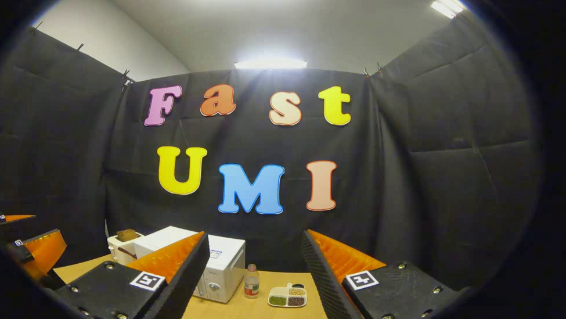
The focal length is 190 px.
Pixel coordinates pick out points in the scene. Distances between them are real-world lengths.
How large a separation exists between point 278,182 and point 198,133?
542 millimetres

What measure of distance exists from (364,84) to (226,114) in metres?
0.906

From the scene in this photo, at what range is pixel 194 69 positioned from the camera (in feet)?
8.556

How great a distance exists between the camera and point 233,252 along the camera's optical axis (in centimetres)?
58.2

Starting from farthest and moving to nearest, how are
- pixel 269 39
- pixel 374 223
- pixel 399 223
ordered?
pixel 269 39 → pixel 374 223 → pixel 399 223

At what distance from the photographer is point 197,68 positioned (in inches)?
101.59

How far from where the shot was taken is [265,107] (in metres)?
1.004

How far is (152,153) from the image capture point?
36.48 inches

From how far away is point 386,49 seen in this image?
5.956ft

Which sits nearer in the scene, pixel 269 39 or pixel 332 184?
pixel 332 184

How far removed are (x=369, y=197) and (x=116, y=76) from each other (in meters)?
1.927

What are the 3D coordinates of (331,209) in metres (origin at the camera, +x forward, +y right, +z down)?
(0.928, 0.260, 0.296)

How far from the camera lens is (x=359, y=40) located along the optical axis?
70.45 inches

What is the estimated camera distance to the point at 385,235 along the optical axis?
74.8 cm

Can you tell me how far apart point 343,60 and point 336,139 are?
6.869 ft

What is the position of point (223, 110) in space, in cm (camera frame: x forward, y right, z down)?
(98.9, -33.3, -32.3)

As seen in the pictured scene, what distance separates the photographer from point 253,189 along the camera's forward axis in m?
0.932

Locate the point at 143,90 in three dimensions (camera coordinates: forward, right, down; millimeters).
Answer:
(960, -971, -564)

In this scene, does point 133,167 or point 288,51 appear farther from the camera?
point 288,51

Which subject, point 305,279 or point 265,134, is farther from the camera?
point 265,134

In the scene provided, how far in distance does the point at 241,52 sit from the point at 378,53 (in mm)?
1989

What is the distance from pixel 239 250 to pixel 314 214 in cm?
45.0

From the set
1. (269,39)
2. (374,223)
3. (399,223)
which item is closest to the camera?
(399,223)
